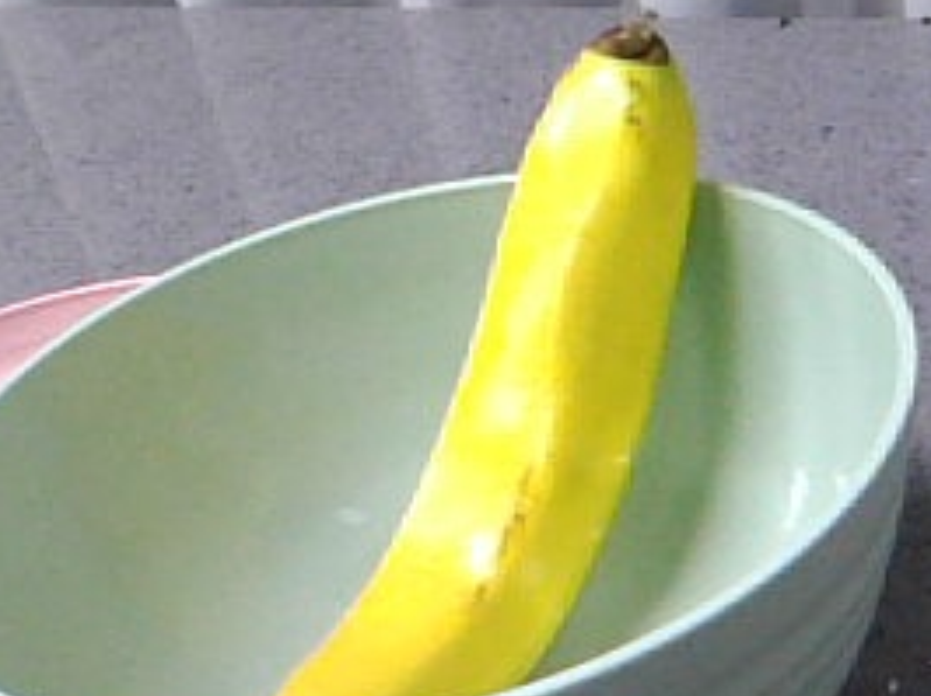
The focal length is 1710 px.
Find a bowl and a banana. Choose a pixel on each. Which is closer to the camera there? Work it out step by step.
Bowl: at (169, 505), depth ≈ 39.6 cm
Banana: at (474, 585), depth ≈ 36.0 cm
Compare the depths: 36.0 < 39.6
Answer: banana
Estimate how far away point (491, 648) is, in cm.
35.7
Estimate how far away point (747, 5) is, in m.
0.771
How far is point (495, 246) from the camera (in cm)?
41.4
